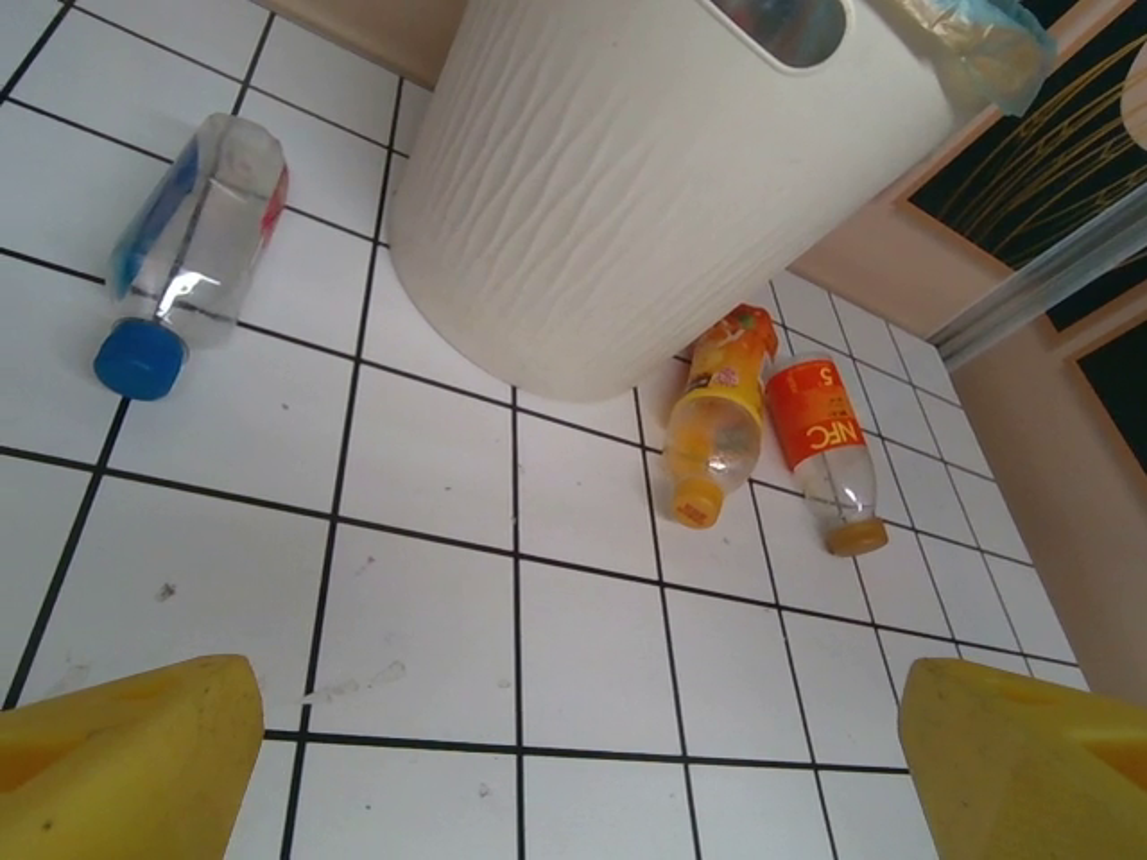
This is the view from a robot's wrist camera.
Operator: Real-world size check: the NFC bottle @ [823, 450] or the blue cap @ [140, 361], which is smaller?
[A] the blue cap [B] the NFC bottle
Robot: A
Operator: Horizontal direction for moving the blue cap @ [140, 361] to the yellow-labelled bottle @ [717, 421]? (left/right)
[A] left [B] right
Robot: B
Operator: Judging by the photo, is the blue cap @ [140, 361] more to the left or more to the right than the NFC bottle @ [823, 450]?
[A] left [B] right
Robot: A
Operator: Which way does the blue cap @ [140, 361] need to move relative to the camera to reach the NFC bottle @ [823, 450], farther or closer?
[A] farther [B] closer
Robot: A
